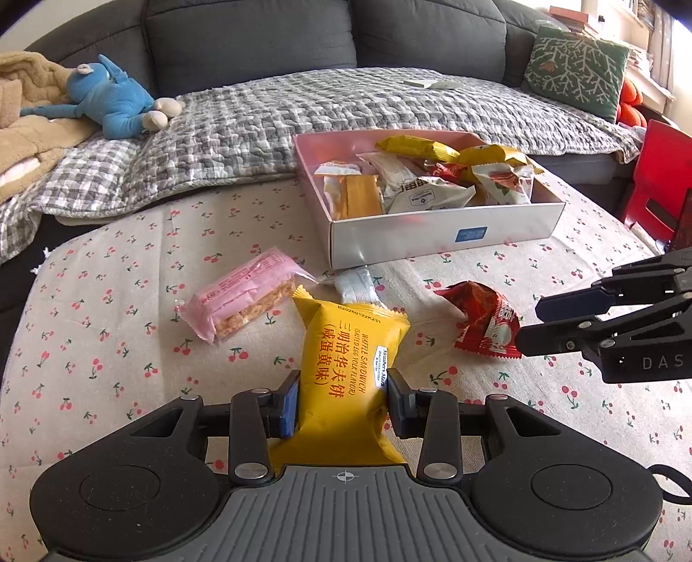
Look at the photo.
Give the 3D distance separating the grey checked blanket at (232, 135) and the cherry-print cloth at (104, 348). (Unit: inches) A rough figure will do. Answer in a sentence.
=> The distance separating the grey checked blanket at (232, 135) and the cherry-print cloth at (104, 348) is roughly 12 inches.
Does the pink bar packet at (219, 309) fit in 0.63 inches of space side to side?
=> Nope.
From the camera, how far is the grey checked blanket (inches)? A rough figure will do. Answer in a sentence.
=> The grey checked blanket appears at a camera distance of 14 inches.
